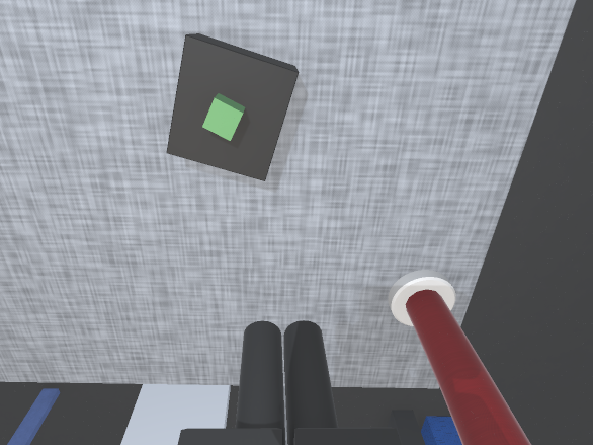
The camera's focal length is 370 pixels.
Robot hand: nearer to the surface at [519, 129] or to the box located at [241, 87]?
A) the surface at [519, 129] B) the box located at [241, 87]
B
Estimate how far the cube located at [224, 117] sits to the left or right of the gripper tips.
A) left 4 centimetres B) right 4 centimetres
A
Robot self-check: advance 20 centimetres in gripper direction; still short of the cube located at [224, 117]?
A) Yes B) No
A
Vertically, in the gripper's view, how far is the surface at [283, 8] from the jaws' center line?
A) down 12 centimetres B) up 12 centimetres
B
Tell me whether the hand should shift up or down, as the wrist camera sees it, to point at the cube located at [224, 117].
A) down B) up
B
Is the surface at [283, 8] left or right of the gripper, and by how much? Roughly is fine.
Right 1 centimetre.
